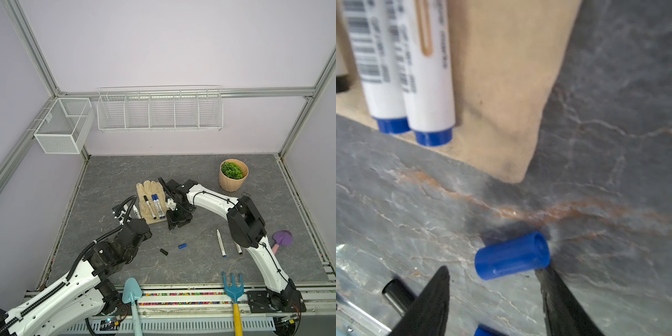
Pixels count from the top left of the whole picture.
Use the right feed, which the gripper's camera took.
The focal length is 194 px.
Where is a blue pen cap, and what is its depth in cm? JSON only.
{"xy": [511, 255], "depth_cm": 8.3}
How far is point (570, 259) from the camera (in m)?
0.087
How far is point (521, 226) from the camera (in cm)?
8.7
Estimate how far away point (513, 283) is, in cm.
10.9
